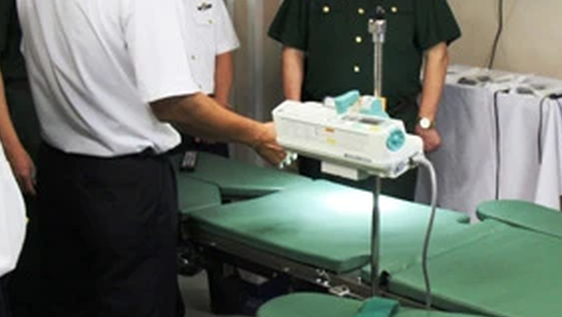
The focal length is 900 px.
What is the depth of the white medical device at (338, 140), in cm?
174.8
